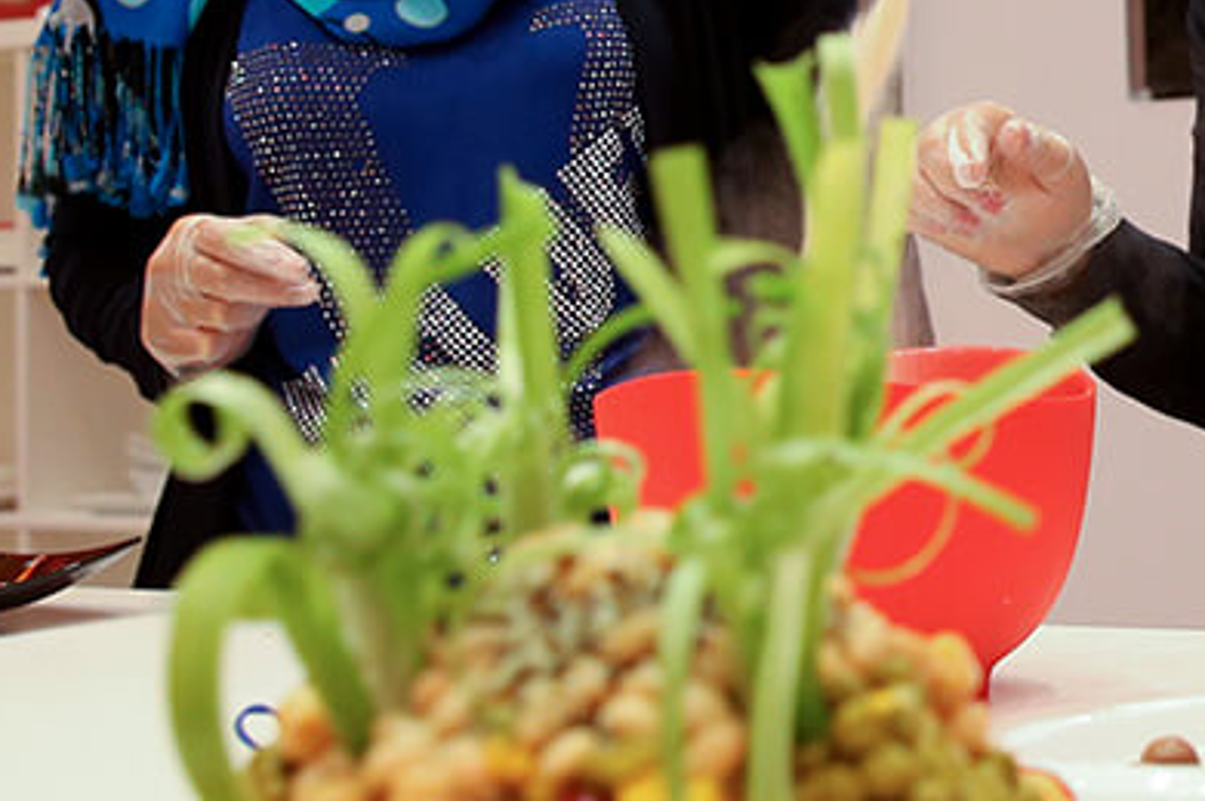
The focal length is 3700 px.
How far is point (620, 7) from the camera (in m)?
2.906
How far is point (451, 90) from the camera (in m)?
2.866
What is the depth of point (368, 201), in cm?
285.0
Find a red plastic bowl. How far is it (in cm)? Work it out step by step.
Location: (919, 522)
Opposite edges: (593, 411), (1074, 534)
Apparent size = sqrt((1074 - 593)^2 + (534 - 411)^2) = 496 px
True size: about 26.4 cm
Depth = focal length * true size / apparent size = 3700 * 26.4 / 496 = 196.9 cm
